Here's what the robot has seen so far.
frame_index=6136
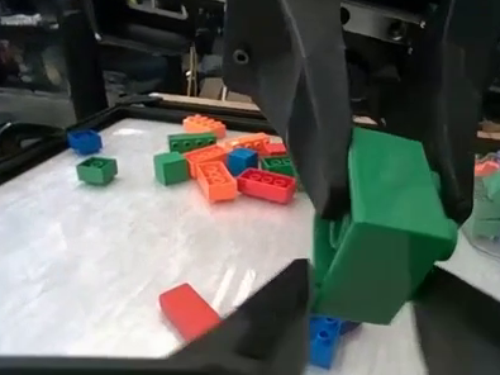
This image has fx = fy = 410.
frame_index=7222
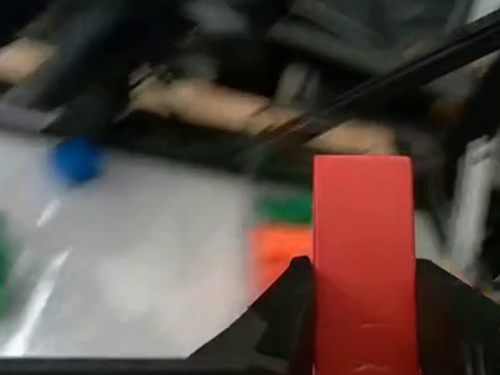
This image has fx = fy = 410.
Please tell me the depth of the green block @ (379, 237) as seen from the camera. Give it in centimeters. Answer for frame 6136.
7.7 centimetres
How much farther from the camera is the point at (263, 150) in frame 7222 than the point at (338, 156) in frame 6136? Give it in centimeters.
32.1 centimetres
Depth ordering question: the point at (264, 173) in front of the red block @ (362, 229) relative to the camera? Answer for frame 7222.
Nope
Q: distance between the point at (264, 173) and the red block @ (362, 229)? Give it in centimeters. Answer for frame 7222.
32.0 centimetres
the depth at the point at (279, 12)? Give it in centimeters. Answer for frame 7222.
66.0 centimetres
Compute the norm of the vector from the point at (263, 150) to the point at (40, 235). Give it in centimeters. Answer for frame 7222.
20.1 centimetres
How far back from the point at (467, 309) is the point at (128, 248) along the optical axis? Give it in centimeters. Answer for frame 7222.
26.8 centimetres
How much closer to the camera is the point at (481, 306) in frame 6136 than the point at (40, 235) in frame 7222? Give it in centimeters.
26.3 centimetres
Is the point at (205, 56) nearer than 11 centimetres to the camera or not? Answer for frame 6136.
Nope
